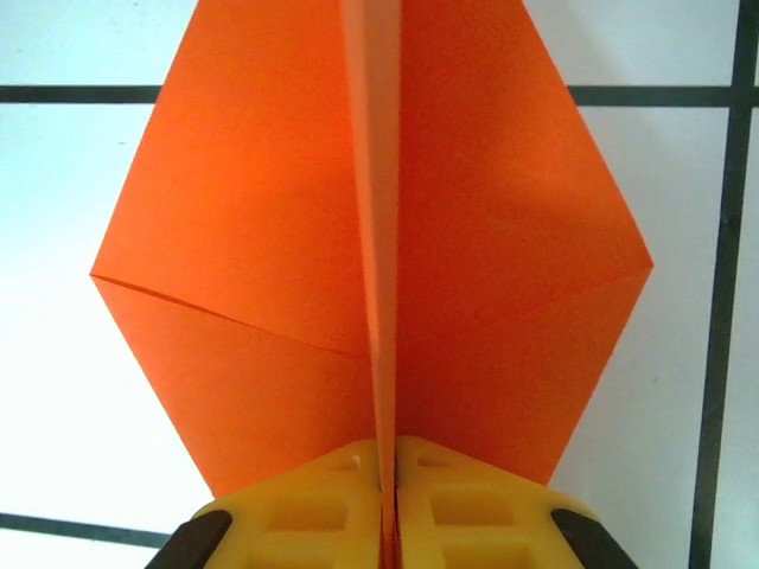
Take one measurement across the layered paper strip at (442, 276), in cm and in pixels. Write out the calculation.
Real size ≈ 10.0 cm
Edges: (136, 156), (613, 344)
Size in the image = √((613 − 136)² + (344 − 156)²) = 513 px
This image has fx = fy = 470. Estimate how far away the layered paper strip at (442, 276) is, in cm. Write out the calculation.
Distance = focal length × real size / size in the image = 470 × 10.0 / 513 = 9.2 cm
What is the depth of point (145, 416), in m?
0.106
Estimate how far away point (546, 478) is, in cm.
9.5
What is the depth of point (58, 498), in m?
0.110
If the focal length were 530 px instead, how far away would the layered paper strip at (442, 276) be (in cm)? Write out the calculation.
Distance = focal length × real size / size in the image = 530 × 10.0 / 513 = 10.3 cm
